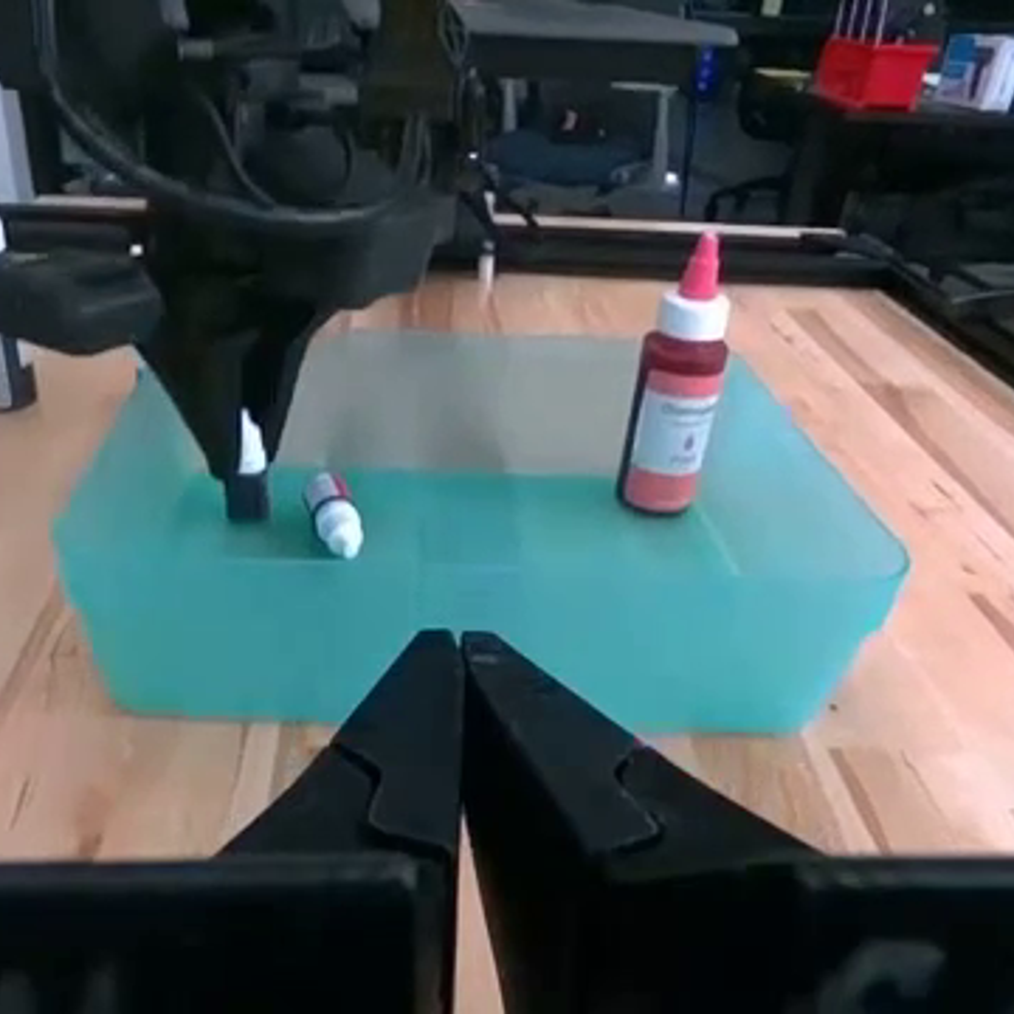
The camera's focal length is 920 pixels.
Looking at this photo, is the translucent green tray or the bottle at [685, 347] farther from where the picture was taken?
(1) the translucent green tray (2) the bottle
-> (2) the bottle
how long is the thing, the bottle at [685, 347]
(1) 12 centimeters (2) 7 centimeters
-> (1) 12 centimeters
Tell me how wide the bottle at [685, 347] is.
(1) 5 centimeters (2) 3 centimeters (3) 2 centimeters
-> (2) 3 centimeters
